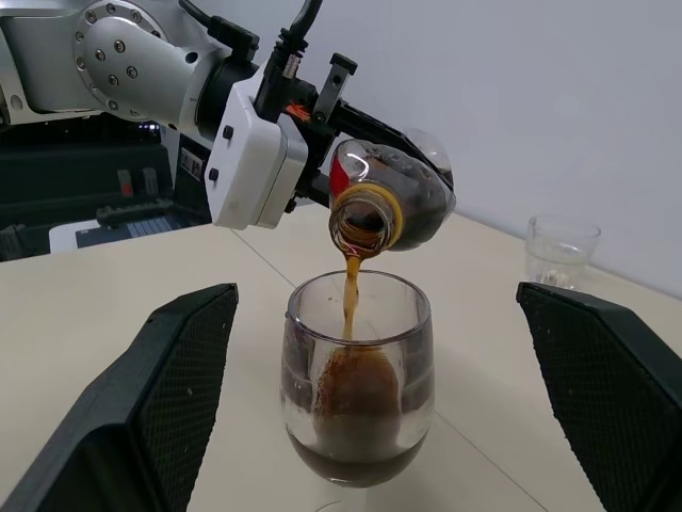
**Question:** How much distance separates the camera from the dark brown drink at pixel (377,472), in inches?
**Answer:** 7.5 inches

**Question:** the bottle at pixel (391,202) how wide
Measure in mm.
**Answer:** 41 millimetres

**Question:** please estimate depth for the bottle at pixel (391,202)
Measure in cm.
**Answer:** 16.0 centimetres

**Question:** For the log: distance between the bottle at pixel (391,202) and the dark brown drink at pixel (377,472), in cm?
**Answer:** 12.3 centimetres

